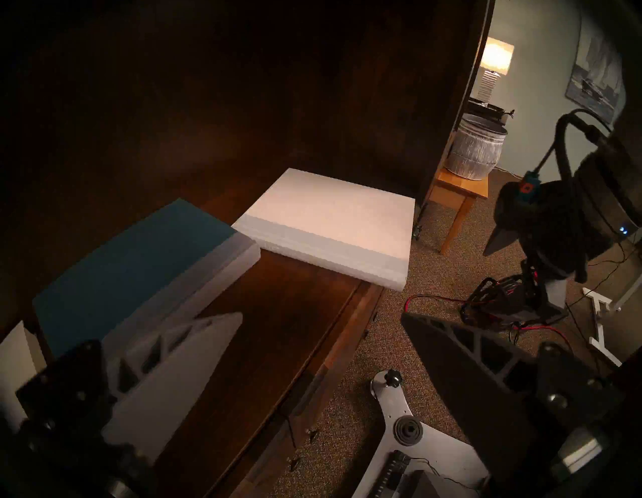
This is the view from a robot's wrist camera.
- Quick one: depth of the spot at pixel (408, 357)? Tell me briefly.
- Approximately 100.2 cm.
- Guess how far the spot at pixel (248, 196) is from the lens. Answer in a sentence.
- I'd estimate 41.2 cm.
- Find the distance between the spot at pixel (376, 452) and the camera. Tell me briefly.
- Somewhere near 68.2 cm.
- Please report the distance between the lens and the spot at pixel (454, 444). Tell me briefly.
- Approximately 69.1 cm.
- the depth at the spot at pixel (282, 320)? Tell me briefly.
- Maybe 26.0 cm.
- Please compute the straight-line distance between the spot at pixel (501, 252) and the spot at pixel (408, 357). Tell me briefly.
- Around 108.5 cm, point to point.
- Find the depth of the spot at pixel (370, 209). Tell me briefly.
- Close to 38.0 cm.
